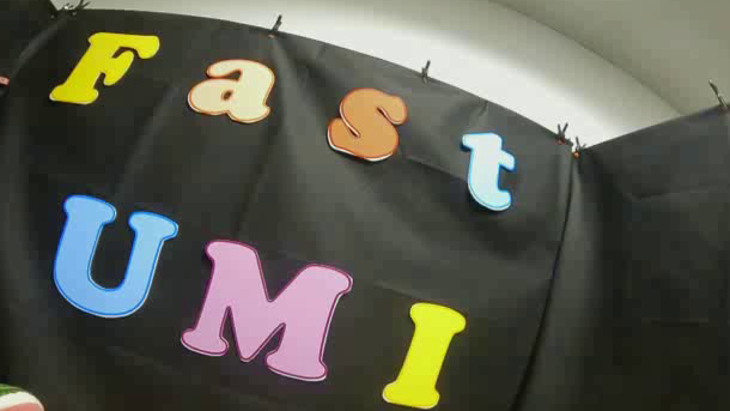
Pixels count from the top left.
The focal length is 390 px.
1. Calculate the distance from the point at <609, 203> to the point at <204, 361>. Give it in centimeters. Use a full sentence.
The segment joining the point at <609, 203> and the point at <204, 361> has a length of 131 cm.
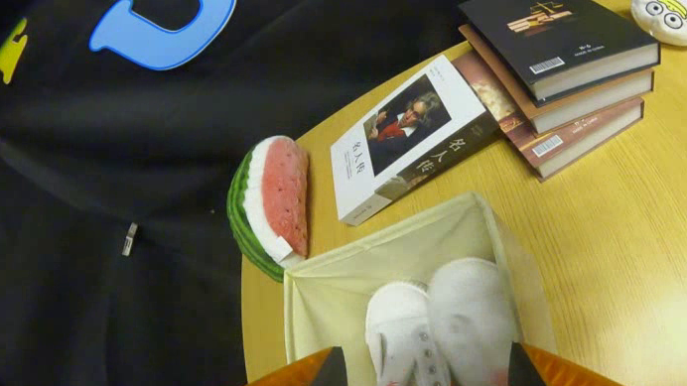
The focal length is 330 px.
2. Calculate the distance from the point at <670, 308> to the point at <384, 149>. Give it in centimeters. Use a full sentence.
The segment joining the point at <670, 308> and the point at <384, 149> has a length of 41 cm.
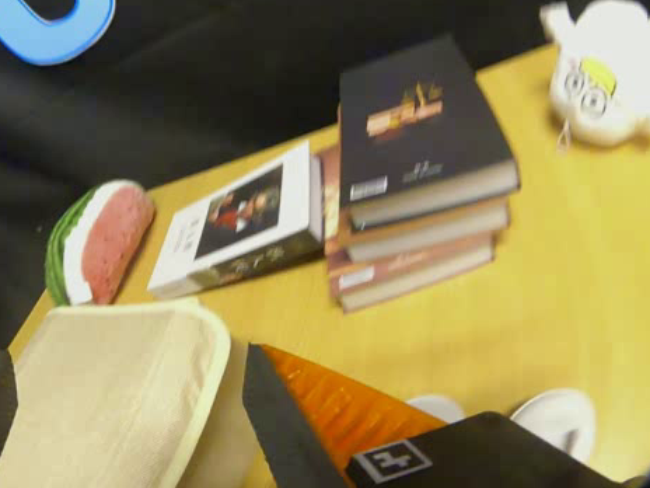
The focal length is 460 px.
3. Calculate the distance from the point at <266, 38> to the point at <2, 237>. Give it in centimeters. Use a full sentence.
The segment joining the point at <266, 38> and the point at <2, 237> has a length of 89 cm.
